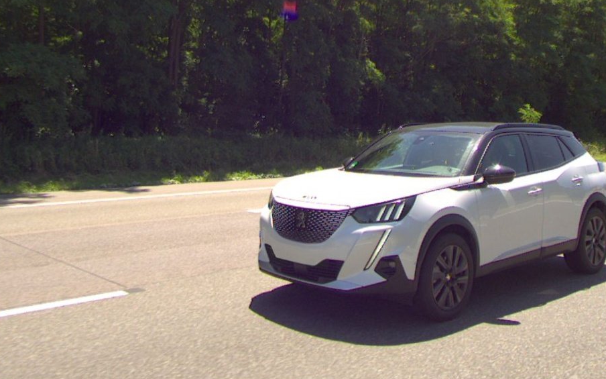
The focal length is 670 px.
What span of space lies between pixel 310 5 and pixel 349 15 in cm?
487

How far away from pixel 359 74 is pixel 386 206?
27654 millimetres

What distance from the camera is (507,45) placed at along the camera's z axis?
37.8m

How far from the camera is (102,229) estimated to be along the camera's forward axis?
961cm

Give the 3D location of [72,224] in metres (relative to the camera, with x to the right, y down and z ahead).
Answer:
(-3.50, 0.50, 10.03)

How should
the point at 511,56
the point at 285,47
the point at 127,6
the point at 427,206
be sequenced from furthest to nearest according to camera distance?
the point at 511,56 → the point at 285,47 → the point at 127,6 → the point at 427,206

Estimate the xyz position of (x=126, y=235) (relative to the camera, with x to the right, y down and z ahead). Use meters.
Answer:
(-2.42, 0.59, 9.08)

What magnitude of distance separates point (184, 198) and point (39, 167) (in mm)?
6380

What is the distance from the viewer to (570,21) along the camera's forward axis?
43653 mm

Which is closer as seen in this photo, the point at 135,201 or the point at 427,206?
the point at 427,206

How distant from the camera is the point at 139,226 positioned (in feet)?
32.6

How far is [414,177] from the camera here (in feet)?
18.9

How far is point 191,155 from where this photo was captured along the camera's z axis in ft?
68.7

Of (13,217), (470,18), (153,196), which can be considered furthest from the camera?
(470,18)

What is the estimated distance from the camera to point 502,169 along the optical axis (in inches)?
235

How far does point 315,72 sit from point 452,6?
10398 mm

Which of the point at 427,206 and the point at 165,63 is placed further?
the point at 165,63

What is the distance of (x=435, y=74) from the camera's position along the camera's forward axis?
3550cm

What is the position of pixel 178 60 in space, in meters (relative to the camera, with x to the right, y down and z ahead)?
(-5.13, -5.13, 26.87)

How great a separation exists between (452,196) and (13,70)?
15344 millimetres

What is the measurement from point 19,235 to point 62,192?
5.99 meters

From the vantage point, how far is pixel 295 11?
26.0 m
